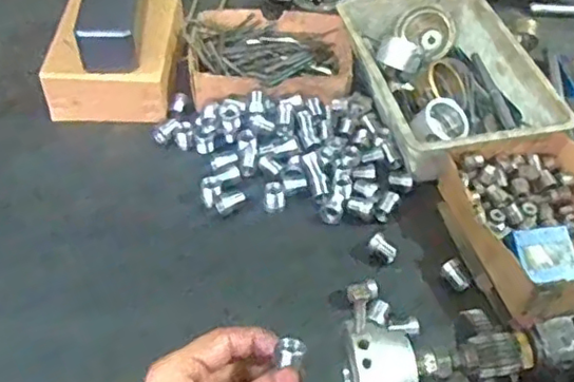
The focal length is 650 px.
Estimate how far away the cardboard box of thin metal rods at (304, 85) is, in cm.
71.4
